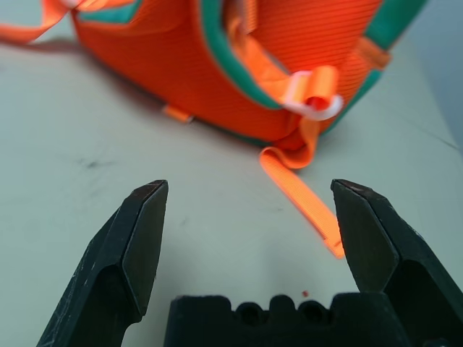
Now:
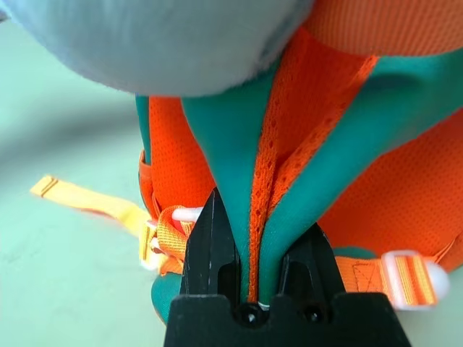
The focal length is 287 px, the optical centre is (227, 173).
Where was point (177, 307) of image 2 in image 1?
on the gripper
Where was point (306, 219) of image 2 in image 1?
moved
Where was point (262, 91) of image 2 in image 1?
out of view
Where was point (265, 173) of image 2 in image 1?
out of view
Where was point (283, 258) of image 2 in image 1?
moved
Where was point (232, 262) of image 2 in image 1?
on the gripper
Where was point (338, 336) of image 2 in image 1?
on the gripper
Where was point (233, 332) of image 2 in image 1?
on the gripper
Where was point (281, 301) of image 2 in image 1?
on the gripper
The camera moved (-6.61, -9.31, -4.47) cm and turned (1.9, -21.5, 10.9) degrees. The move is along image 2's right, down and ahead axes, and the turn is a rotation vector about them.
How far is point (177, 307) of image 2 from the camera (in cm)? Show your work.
Same point in image 1: it moves with the camera, so can't triangulate
Depth by eye ~ 6.1 cm
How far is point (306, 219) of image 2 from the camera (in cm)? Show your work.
Same point in image 1: it moved, so can't triangulate
Depth by eye ~ 7.9 cm
